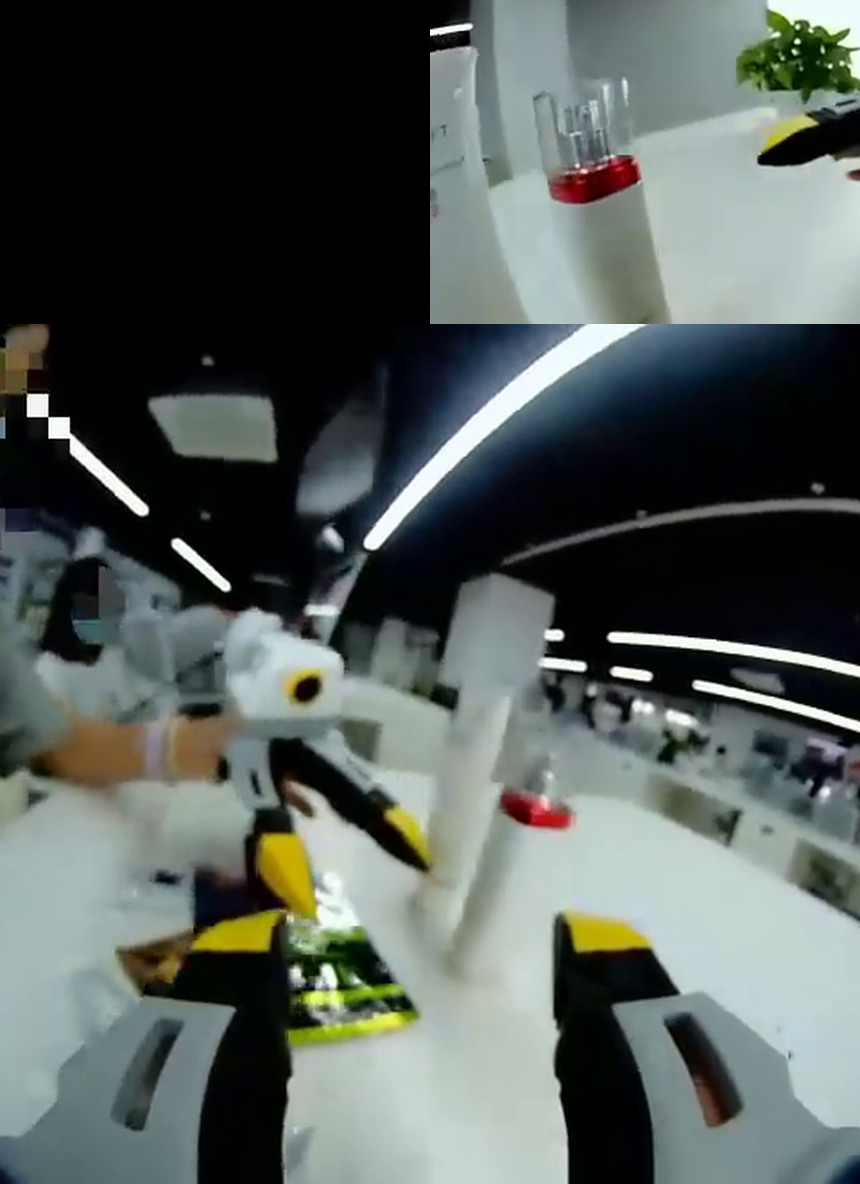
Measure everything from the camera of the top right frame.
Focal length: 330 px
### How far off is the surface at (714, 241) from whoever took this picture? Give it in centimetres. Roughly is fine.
About 33 centimetres from the camera.

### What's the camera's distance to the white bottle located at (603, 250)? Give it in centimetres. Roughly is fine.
Depth: 14 centimetres.

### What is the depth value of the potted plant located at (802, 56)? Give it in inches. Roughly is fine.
The depth is 31 inches.

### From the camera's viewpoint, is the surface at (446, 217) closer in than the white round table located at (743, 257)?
yes

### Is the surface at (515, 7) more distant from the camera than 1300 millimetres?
yes

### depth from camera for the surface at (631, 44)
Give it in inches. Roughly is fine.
Around 128 inches.

